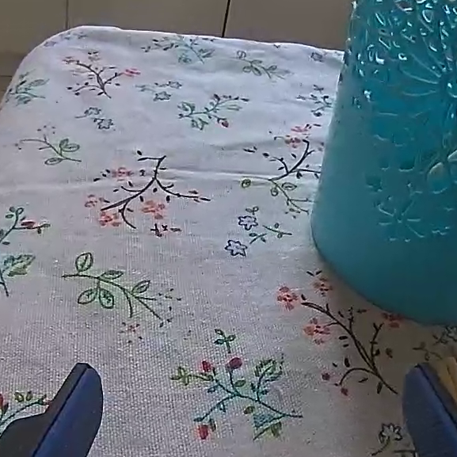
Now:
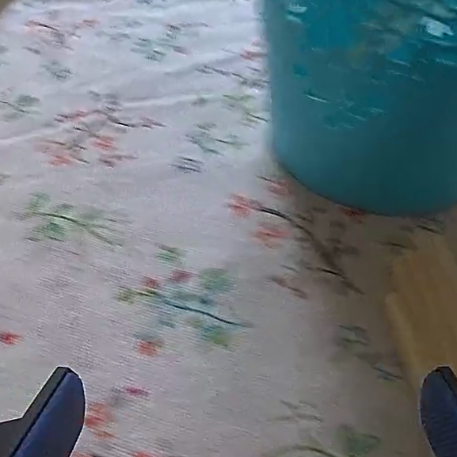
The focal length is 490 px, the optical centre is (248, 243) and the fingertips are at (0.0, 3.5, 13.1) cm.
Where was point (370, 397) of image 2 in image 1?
out of view
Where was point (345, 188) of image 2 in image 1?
[387, 294]
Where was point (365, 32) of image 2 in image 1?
[450, 163]
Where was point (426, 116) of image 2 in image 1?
out of view
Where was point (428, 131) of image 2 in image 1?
out of view
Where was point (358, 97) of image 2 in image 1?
[423, 217]
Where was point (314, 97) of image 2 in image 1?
[381, 209]
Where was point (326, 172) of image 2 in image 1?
[373, 276]
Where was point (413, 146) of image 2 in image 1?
out of view
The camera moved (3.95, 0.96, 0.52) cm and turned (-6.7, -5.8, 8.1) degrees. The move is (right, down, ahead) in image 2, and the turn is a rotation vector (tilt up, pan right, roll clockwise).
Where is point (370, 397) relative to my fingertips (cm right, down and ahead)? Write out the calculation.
In image 1: out of view, so can't triangulate
Depth by eye ~ 13.8 cm
Right of the camera ~ 3.7 cm
Down from the camera ~ 4.6 cm
From the fingertips = (right, down, depth) - fingertips = (3.7, 4.6, 13.8) - (0.0, 3.5, 13.1) = (3.7, 1.1, 0.7) cm
Between the fingers? maybe
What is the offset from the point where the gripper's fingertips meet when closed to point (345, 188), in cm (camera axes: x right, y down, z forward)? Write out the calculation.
In image 1: (387, 294)
Lens distortion: small
With the camera's turn undone = (387, 294) rotated by (6.7, 5.8, -8.1) degrees = (444, 213)
Disparity in x = 444 - 345 = 99 px
Pixels from centre = 444 - 248 = 196 px
Depth = (focal length * move right - pixels from centre * move ahead) / disparity = (490 * 3.95 - 196 * 0.52) / 99 = (1935.5 - 101.92) / 99 = 1833.58 / 99 = 18.5 cm
Right of the camera = (x - centre x) * depth / focal length = (345 - 248) * 18.5 / 490 = 3.7 cm
Down from the camera = (y - centre y) * depth / focal length = (188 - 243) * 18.5 / 490 = -2.1 cm
From the fingertips = (right, down, depth) - fingertips = (3.7, -2.1, 18.5) - (0.0, 3.5, 13.1) = (3.7, -5.6, 5.4) cm
Between the fingers? no
